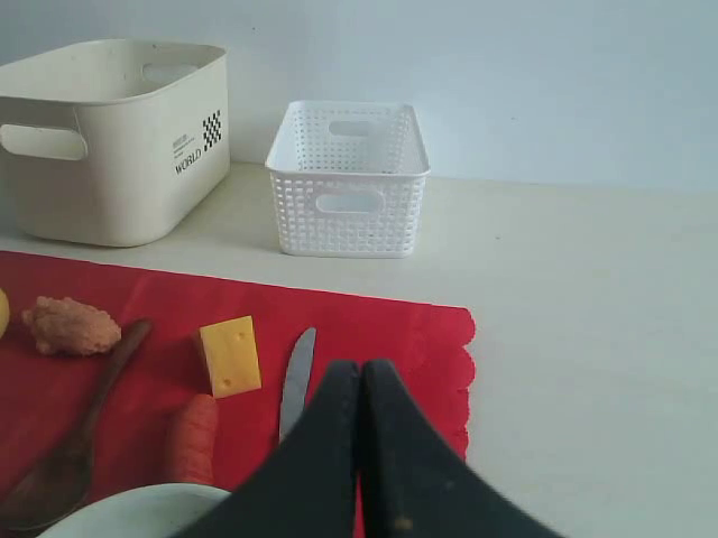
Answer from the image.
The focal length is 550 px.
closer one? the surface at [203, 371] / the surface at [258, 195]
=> surface at [203, 371]
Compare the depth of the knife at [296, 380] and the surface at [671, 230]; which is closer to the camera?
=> knife at [296, 380]
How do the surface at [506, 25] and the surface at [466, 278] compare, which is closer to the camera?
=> surface at [466, 278]
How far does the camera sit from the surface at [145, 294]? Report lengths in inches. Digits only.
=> 17.6
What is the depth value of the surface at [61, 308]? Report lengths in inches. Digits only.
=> 15.5
